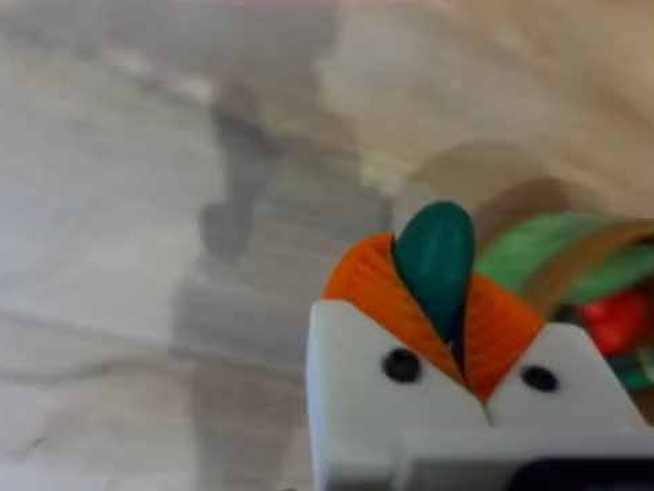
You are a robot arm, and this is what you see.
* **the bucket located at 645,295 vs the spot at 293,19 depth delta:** 0.062 metres
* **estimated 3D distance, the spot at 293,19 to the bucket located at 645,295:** 0.273 metres
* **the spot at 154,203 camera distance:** 0.269 metres
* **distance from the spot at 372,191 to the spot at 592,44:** 0.166 metres
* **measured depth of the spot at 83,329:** 0.274 metres
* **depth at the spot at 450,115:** 0.307 metres
